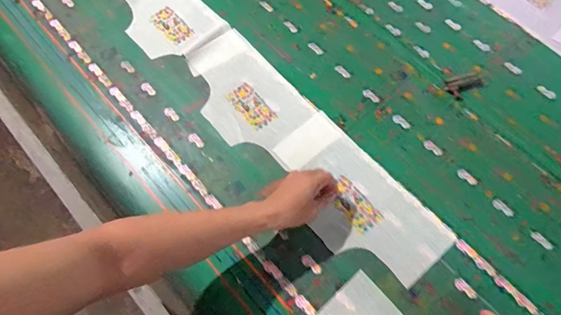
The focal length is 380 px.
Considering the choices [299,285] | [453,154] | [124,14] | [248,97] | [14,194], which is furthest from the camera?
[14,194]

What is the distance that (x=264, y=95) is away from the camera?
0.73 m

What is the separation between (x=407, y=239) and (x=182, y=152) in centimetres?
41.8

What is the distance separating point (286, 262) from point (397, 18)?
55.2 centimetres

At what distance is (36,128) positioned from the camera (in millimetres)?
802

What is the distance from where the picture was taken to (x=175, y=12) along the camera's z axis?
2.660 ft

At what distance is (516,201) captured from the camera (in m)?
0.62

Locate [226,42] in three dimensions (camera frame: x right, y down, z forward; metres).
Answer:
(-0.108, -0.231, 0.773)

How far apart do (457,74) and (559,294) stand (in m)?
0.42

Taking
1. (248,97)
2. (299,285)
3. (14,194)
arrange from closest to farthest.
(299,285) → (248,97) → (14,194)

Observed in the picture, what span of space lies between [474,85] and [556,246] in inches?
12.34

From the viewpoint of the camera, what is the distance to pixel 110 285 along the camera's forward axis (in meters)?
0.42

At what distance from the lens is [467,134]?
2.217 feet

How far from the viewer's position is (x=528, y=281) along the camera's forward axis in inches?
22.64

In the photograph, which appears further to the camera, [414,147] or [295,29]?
[295,29]

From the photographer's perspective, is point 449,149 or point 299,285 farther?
point 449,149

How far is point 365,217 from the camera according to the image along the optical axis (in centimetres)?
62.2

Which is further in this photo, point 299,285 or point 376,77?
point 376,77

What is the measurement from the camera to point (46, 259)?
1.194ft

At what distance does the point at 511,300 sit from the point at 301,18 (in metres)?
0.65

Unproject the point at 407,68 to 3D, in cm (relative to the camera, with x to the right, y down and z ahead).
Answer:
(25.2, -17.6, 73.9)

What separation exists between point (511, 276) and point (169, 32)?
2.545 ft

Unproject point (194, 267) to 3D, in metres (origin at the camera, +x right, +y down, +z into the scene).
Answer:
(-0.136, 0.176, 0.597)
